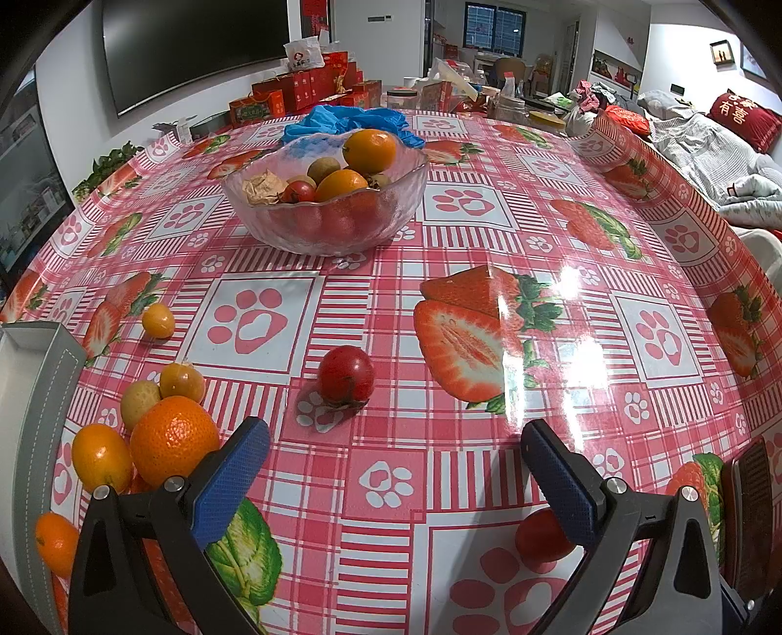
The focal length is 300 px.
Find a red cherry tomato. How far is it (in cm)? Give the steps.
Pixel: (346, 373)
Endpoints: (344, 404), (347, 345)
Apparent span = √((347 − 344)² + (404 − 345)²) = 59 px
Real span ≈ 2.3 cm
Distance from the camera = focal length × real span ÷ apparent span = 300 × 2.3 ÷ 59 = 11.7 cm
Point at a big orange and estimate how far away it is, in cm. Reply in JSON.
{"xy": [367, 151], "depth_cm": 17.4}
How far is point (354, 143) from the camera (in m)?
0.172
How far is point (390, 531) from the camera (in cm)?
9.2
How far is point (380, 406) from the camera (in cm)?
12.2
